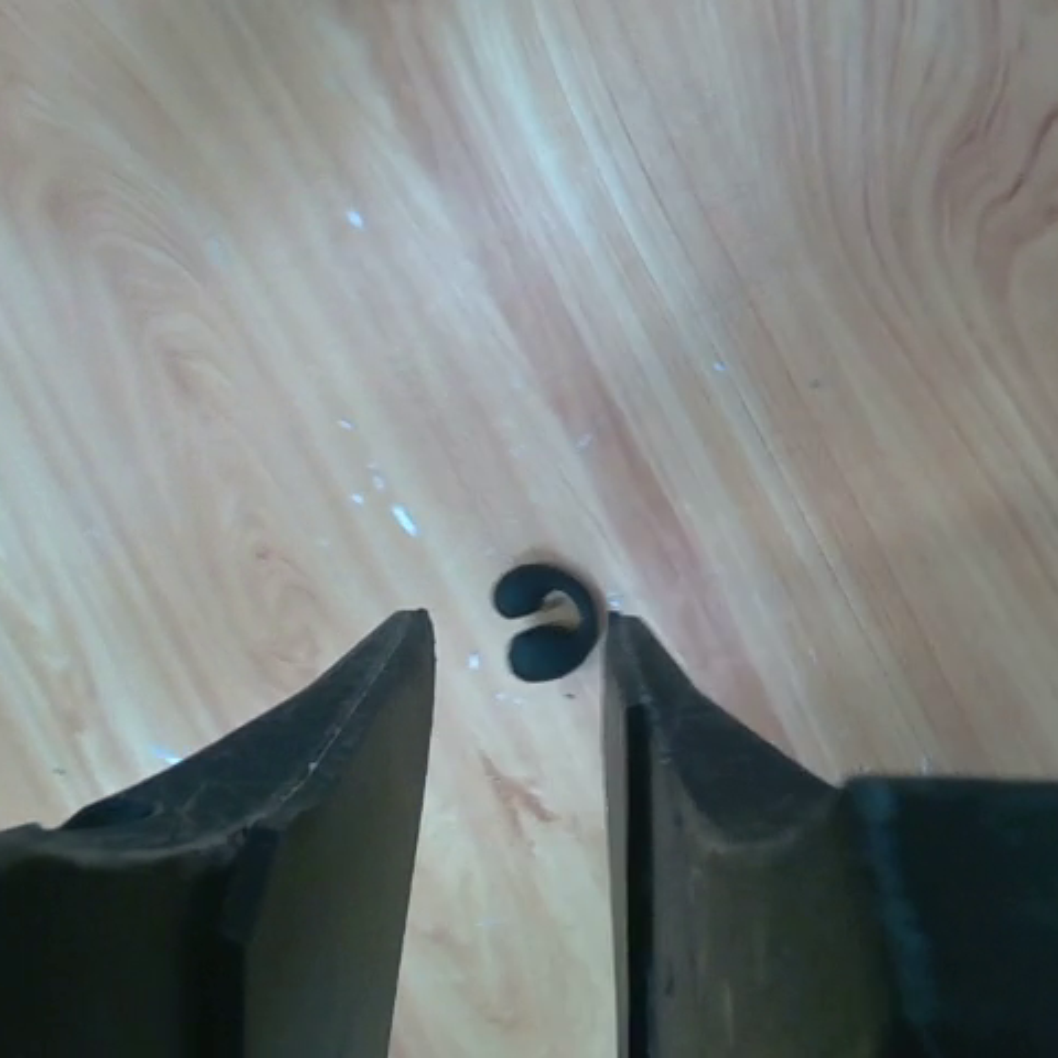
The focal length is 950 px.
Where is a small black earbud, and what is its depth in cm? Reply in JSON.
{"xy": [549, 649], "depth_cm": 22.1}
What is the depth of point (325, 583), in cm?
24.1
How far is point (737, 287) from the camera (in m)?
0.19
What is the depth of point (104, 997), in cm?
5.0
